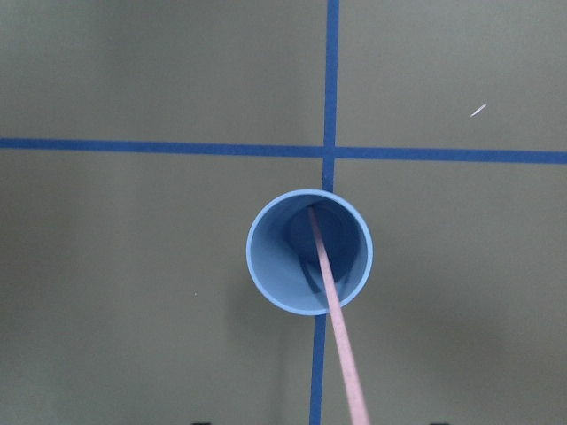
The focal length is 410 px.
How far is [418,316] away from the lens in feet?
1.156

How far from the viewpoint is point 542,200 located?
0.331 m

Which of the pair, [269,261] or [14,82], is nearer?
[269,261]

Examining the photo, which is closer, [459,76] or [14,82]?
[459,76]

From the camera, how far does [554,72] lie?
32.3 cm

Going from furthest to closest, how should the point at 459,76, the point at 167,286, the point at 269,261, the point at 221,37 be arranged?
the point at 167,286 > the point at 221,37 > the point at 459,76 > the point at 269,261

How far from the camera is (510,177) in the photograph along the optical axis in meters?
0.333

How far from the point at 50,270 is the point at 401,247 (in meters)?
0.331

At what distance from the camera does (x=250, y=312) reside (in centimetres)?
37.2

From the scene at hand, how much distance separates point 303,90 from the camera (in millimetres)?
351

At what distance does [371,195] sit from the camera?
0.350 m

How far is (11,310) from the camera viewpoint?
406 millimetres

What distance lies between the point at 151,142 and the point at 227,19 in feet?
0.421

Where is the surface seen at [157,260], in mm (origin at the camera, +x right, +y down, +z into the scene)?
(-118, 46, 381)

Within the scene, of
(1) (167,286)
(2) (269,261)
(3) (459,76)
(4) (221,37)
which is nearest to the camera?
(2) (269,261)

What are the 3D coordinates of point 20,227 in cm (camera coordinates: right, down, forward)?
(-25.7, 1.6, 39.8)

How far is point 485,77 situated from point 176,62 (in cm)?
26.1

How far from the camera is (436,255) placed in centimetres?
34.6

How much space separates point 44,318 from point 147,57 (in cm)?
27.0

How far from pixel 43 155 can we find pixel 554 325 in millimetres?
478

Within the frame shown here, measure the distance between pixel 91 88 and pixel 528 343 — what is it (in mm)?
444

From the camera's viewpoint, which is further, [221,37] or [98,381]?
[98,381]

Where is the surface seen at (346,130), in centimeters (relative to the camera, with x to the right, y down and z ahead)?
(5.3, -6.9, 34.9)
